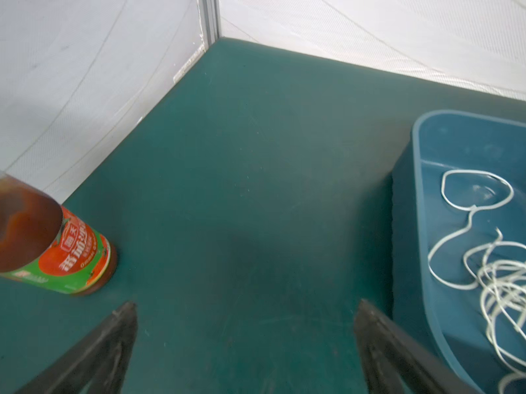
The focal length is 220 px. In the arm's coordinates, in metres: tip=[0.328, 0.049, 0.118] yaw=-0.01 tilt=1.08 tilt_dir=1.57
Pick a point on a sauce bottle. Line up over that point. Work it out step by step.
Sauce bottle: pixel (1, 226)
Where the gripper would land: (247, 335)
Gap right in the image ~ -0.136 m
Gap up in the image ~ 0.043 m
Image right, in the arm's axes = (cos(yaw), sin(yaw)) = (cos(-0.01), sin(-0.01)) = (1.000, -0.010)
Image up, in the arm's axes = (-sin(yaw), cos(yaw)) = (0.010, 1.000)
Move = gap right * image right + gap up * image up = -0.136 * (1.000, -0.010) + 0.043 * (0.010, 1.000) = (-0.136, 0.044) m
Goal = tip + move = (0.328, 0.049) + (-0.136, 0.044) = (0.192, 0.093) m
Distance to move = sqrt((-0.136)**2 + 0.044**2) = 0.143 m
Lined up already (within 0.02 m)? 0.143 >= 0.02, so no
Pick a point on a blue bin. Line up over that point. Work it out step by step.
Blue bin: pixel (455, 138)
Where the gripper would land: (247, 335)
Gap right in the image ~ 0.229 m
Gap up in the image ~ 0.167 m
Image right, in the arm's axes = (cos(yaw), sin(yaw)) = (cos(-0.01), sin(-0.01)) = (1.000, -0.010)
Image up, in the arm's axes = (-sin(yaw), cos(yaw)) = (0.010, 1.000)
Move = gap right * image right + gap up * image up = 0.229 * (1.000, -0.010) + 0.167 * (0.010, 1.000) = (0.231, 0.165) m
Goal = tip + move = (0.328, 0.049) + (0.231, 0.165) = (0.559, 0.214) m
Distance to move = sqrt(0.231**2 + 0.165**2) = 0.284 m
Lined up already (within 0.02 m)? 0.284 >= 0.02, so no
